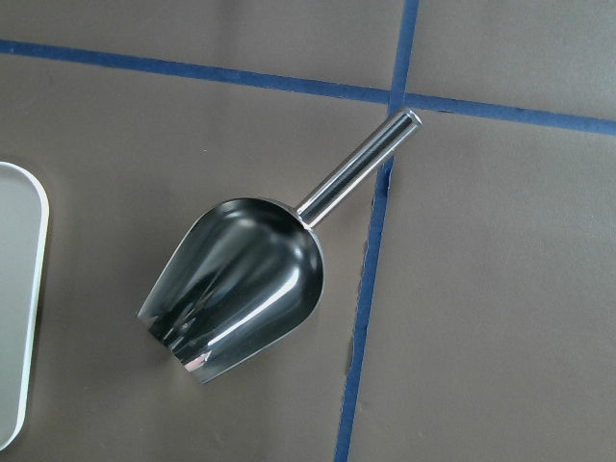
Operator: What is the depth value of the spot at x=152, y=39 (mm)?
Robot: Its depth is about 329 millimetres.
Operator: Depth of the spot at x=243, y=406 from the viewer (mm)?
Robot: It's 341 millimetres away.
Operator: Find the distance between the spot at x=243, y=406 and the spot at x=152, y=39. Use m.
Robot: I'd say 0.284 metres.
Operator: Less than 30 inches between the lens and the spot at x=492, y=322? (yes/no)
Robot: Yes.
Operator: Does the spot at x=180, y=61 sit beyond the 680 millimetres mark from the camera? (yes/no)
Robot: No.
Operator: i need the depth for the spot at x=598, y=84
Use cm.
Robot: That's 32.0 centimetres.
